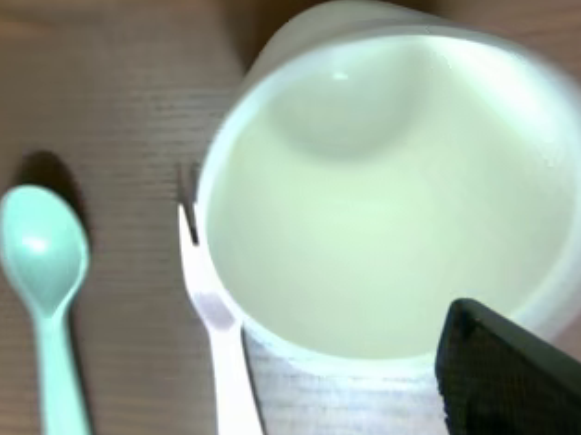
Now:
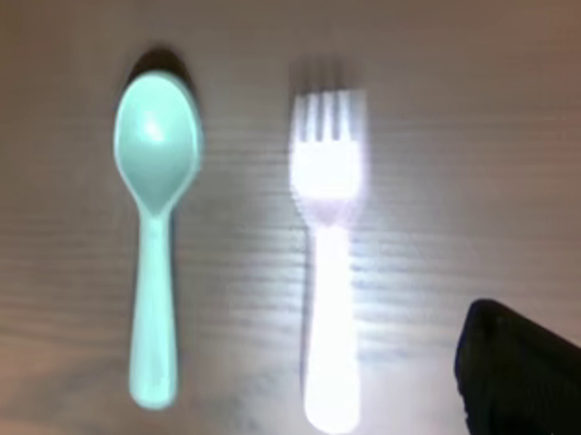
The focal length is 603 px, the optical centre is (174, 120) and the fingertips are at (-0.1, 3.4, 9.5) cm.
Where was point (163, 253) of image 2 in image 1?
[62, 348]
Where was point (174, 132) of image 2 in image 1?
[58, 236]
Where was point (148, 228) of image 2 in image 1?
[44, 327]
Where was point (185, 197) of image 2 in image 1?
[80, 295]
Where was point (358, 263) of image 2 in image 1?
[254, 354]
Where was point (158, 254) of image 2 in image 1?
[57, 350]
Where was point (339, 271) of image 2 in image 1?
[236, 365]
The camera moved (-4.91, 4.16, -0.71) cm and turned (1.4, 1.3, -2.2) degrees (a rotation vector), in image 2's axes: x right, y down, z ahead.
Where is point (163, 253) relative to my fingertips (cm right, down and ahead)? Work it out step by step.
Match in image 1: (62, 348)
Lens distortion: small
With the camera's turn undone = (62, 348) rotated by (-1.4, -1.3, 2.2) degrees = (38, 361)
Parallax in x = 38 − 163 = -125 px
Pixels from centre = 38 − 174 = -136 px
Depth = (focal length × move right − pixels from centre × move ahead) / parallax = (603 × (-4.91) − (-136) × (-0.71)) / (-125) = (-2960.73 − 96.56) / (-125) = -3057.29 / (-125) = 24.5 cm
Right of the camera = (x − centre x) × depth / focal length = (163 − 174) × 24.5 / 603 = -0.4 cm
Down from the camera = (y − centre y) × depth / focal length = (253 − 120) × 24.5 / 603 = 5.4 cm
Offset = (right, down, depth) − fingertips = (-0.4, 5.4, 24.5) − (-0.1, 3.4, 9.5) = (-0.3, 2.0, 15.0) cm
Would the fingertips close on that exact spot? no
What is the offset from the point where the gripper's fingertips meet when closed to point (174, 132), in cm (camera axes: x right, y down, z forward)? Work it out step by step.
Match in image 1: (58, 236)
Lens distortion: small
With the camera's turn undone = (58, 236) rotated by (-1.4, -1.3, 2.2) degrees = (38, 247)
Parallax in x = 38 − 174 = -136 px
Pixels from centre = 38 − 174 = -136 px
Depth = (focal length × move right − pixels from centre × move ahead) / parallax = (603 × (-4.91) − (-136) × (-0.71)) / (-136) = (-2960.73 − 96.56) / (-136) = -3057.29 / (-136) = 22.5 cm
Right of the camera = (x − centre x) × depth / focal length = (174 − 174) × 22.5 / 603 = 0.0 cm
Down from the camera = (y − centre y) × depth / focal length = (132 − 120) × 22.5 / 603 = 0.4 cm
Offset = (right, down, depth) − fingertips = (0.0, 0.4, 22.5) − (-0.1, 3.4, 9.5) = (0.1, -3.0, 13.0) cm
Would the fingertips close on that exact spot? no
